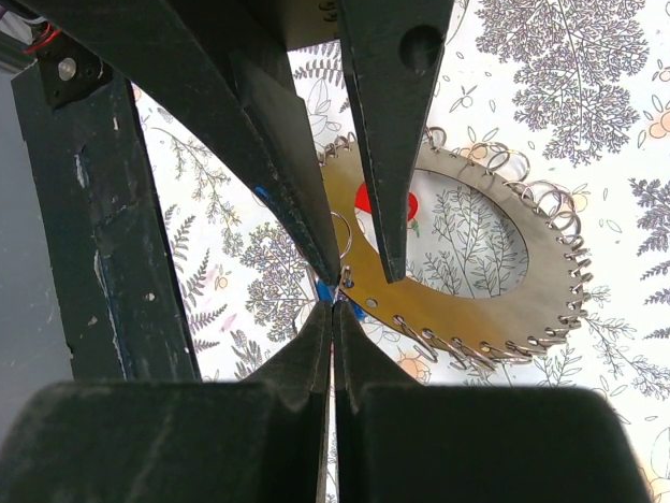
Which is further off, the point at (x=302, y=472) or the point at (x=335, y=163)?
It's the point at (x=335, y=163).
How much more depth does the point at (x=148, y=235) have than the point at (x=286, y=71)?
Roughly 21.8 centimetres farther from the camera.
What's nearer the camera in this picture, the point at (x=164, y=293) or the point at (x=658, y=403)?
I'd say the point at (x=658, y=403).
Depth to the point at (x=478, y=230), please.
24.7 centimetres from the camera.
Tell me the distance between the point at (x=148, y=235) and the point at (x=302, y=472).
About 31.5 centimetres, straight-line.
